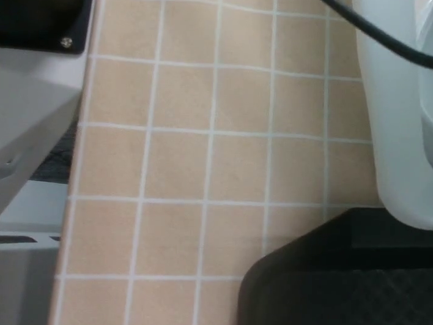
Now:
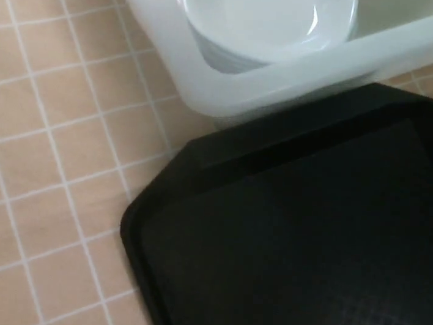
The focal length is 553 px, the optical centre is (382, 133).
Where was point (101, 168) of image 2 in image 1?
[248, 198]
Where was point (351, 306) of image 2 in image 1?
out of view
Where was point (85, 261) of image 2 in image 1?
[193, 302]
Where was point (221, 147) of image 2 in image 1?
[385, 229]
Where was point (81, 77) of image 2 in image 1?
[265, 86]
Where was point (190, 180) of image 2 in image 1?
[336, 252]
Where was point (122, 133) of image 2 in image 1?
[284, 165]
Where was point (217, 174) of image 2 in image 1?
[368, 256]
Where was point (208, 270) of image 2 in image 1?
out of view
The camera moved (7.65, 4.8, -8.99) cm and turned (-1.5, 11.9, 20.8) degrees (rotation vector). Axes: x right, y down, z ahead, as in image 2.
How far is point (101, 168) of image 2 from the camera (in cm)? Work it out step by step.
Same point in image 1: (248, 198)
Lens distortion: small
With the camera's turn undone = (248, 198) rotated by (1.5, -11.9, -20.8) degrees = (154, 255)
Shift in y = 255 − 168 = 87 px
Pixels from centre = 255 − 133 = 122 px
Depth = (focal length × move down − pixels from centre × move ahead) ÷ shift = (553 × 4.8 − 122 × (-8.99)) ÷ 87 = (2654.4 − (-1096.78)) ÷ 87 = 3751.18 ÷ 87 = 43.1 cm
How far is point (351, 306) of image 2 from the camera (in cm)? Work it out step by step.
Same point in image 1: out of view, so can't triangulate
Estimated depth ≈ 44.6 cm
